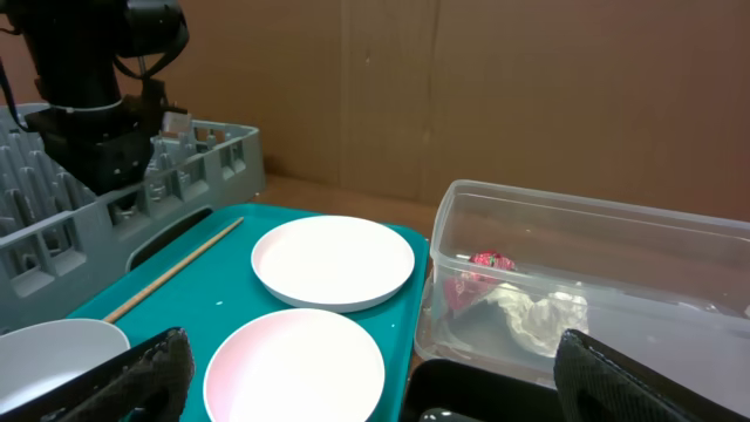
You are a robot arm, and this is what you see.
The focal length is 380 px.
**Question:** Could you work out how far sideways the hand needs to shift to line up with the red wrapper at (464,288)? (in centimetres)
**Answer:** right by 7.3 cm

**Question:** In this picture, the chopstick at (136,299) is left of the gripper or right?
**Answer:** left

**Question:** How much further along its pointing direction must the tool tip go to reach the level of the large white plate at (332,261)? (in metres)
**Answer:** about 0.313 m

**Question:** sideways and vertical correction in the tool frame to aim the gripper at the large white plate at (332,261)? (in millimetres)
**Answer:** left by 49 mm / down by 173 mm

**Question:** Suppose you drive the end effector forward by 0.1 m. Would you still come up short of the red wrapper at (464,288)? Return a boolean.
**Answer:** true

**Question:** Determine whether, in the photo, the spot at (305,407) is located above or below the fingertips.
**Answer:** below

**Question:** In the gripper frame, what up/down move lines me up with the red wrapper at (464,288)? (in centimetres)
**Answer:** down by 11.3 cm

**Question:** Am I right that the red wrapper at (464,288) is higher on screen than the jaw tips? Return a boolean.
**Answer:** true

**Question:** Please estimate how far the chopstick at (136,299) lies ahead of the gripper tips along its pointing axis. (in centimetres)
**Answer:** about 23.1 cm

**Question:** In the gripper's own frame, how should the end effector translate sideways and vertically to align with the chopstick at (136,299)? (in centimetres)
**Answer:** left by 23.6 cm / down by 16.6 cm

